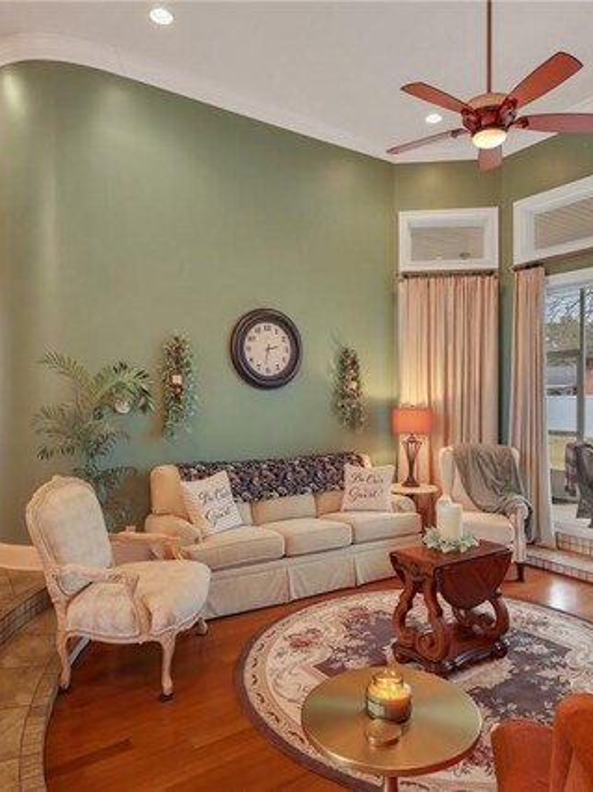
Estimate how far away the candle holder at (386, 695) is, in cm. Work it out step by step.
Opposite edges: (389, 667), (389, 722)
Real span ≈ 18.2 cm
Span in the image = 722 − 667 = 55 px
Focal length ≈ 560 px
Distance = focal length × real span ÷ span in the image = 560 × 18.2 ÷ 55 = 185.3 cm
